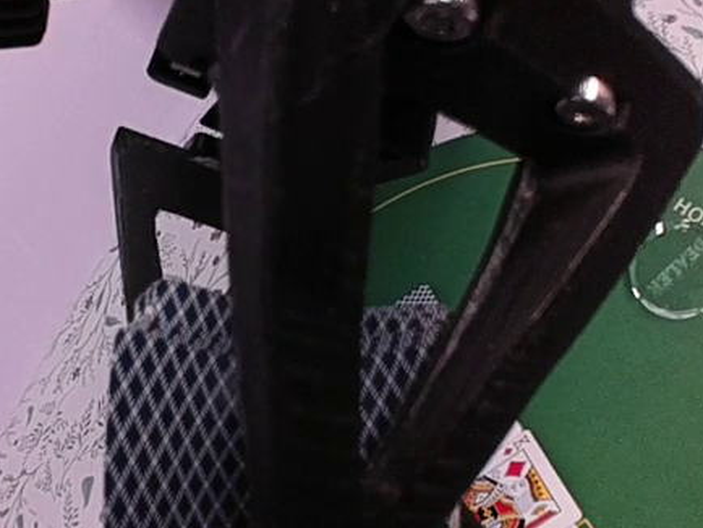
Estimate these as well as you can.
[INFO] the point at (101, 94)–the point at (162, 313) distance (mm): 606
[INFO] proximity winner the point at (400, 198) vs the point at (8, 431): point at (400, 198)
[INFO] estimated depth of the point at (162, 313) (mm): 71
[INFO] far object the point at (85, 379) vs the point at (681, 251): point at (85, 379)
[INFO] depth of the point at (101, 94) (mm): 577
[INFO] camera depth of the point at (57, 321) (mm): 592
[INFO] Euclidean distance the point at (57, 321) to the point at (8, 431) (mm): 150
